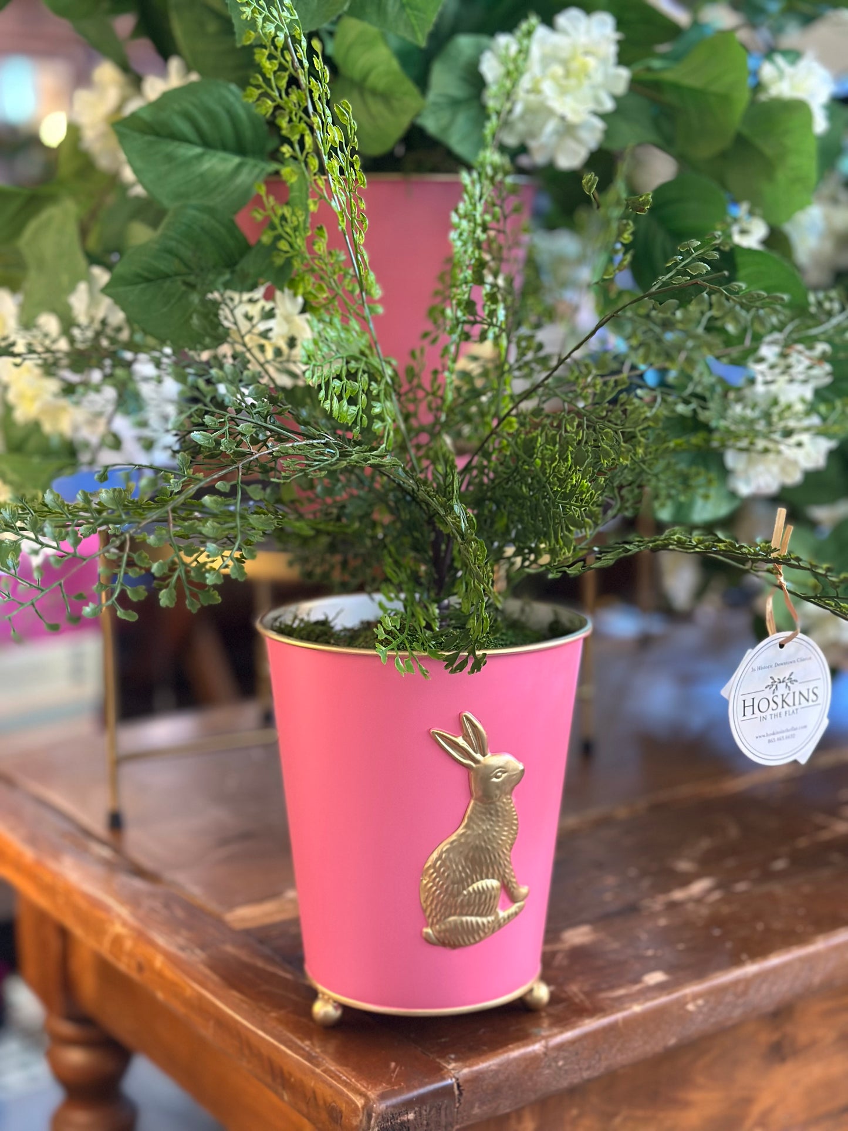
The distance between the lens and the pink planter near (413, 812) is 76.6cm.
The distance between the lens and the paper hang tag near (779, 699) is 79.2cm.
The distance between the lens and the spot at pixel (465, 114) is 94.6cm.
The distance between the lens and the gold rim of planter near (425, 656) is 74.7cm.
